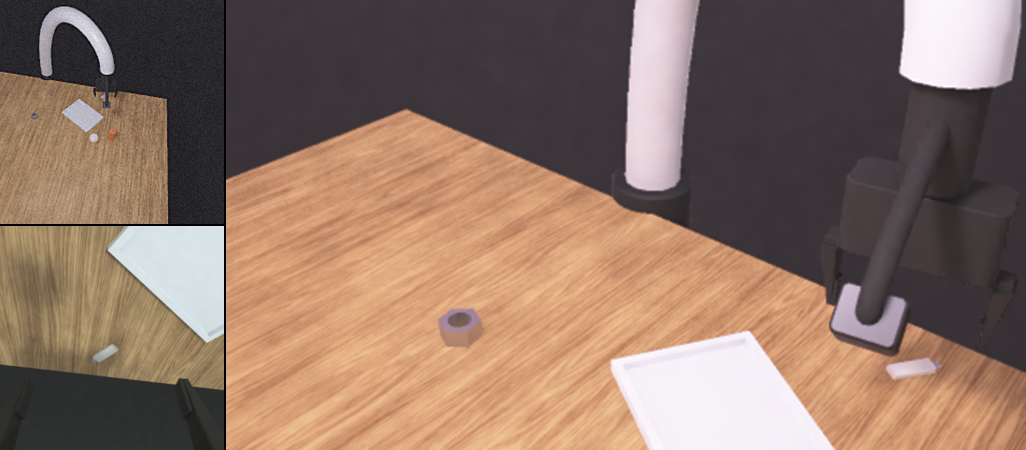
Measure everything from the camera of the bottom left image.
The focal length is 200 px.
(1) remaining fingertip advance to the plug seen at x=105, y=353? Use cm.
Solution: 12 centimetres more.
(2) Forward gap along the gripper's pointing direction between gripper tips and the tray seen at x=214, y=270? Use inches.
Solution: Still 5 inches.
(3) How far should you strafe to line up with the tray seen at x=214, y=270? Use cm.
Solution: 11 centimetres right to line up with the tray seen at x=214, y=270.
